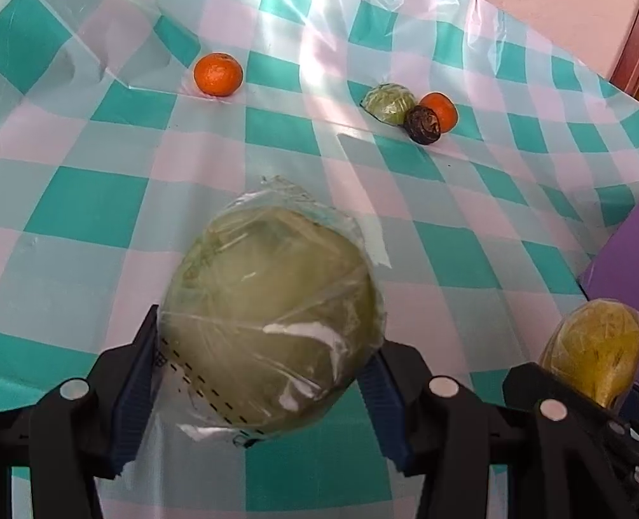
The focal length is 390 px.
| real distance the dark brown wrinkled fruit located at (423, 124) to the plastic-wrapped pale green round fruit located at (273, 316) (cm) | 30.6 |
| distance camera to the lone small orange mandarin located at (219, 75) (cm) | 27.9 |
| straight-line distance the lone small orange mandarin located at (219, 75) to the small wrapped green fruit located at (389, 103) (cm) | 16.6 |
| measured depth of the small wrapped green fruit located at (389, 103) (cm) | 35.4 |
